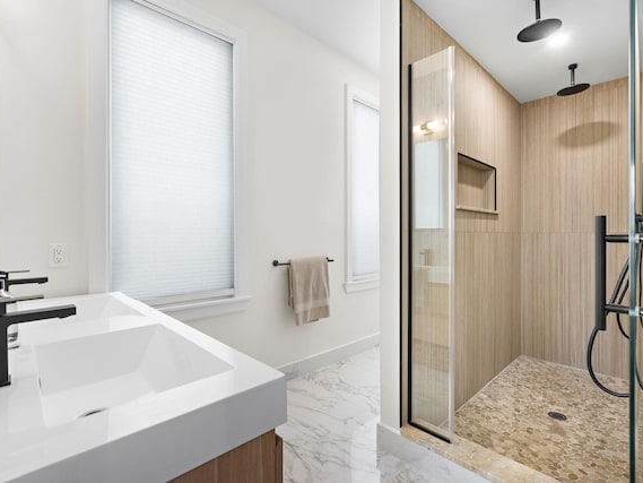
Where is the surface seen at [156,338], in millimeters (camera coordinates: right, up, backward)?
(-495, -292, -1074)

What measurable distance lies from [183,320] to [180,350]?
1.19m

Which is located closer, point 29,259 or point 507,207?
point 29,259

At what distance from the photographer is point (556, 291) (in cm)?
265

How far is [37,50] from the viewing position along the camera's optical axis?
62.4 inches

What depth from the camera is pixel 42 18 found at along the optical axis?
160cm

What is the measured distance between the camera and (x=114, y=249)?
1.83 m

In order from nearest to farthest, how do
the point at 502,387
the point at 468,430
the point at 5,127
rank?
the point at 5,127 → the point at 468,430 → the point at 502,387

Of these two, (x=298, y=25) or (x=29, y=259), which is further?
(x=298, y=25)

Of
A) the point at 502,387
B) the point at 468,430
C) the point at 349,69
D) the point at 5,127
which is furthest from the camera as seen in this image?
the point at 349,69

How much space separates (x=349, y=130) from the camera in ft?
9.93

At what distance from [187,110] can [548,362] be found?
10.2 feet

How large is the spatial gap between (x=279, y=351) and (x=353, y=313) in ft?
2.83

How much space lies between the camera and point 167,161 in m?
2.02

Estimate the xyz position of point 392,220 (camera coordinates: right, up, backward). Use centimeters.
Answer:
(36, 11, -176)

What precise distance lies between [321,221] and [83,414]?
2131 millimetres

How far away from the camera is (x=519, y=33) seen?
6.04ft

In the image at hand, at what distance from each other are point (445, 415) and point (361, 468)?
47 cm

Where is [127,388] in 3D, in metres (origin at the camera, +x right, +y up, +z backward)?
(-0.55, -0.41, -1.01)

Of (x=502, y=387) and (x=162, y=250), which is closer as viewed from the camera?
(x=162, y=250)

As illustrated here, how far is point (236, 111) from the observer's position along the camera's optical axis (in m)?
2.27

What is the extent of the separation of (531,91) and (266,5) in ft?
6.12

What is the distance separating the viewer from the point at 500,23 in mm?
1798
